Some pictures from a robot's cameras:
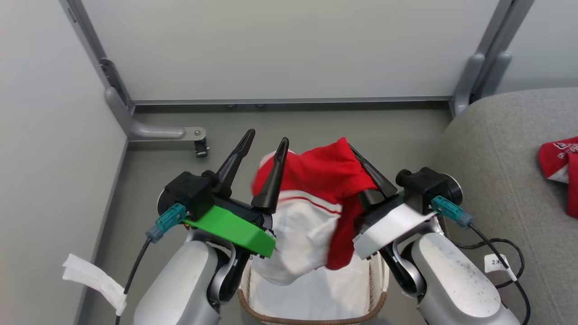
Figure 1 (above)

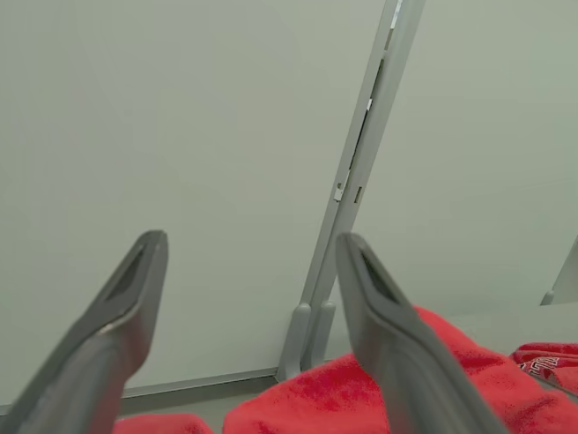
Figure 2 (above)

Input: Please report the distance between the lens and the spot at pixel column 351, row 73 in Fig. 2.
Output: 32.2 inches
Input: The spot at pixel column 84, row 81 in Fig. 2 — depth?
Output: 23.1 inches
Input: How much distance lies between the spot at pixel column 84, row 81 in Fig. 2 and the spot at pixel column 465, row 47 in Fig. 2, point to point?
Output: 29.0 inches
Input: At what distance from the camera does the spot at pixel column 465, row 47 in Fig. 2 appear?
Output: 36.5 inches
